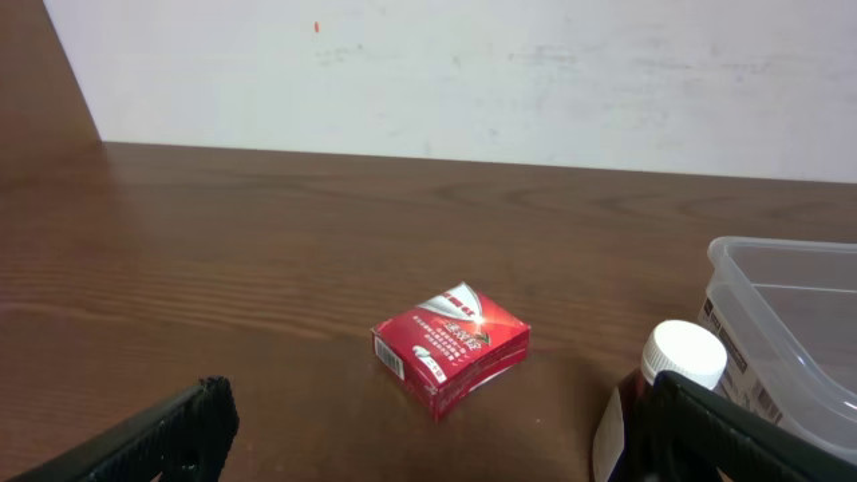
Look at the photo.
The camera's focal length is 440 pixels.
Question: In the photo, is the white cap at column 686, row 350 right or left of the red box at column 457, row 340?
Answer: right

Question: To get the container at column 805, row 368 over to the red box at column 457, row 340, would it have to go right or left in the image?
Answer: left

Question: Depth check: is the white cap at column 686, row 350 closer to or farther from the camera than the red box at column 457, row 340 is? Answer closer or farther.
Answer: closer

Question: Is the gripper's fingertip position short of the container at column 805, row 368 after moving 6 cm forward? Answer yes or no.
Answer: yes

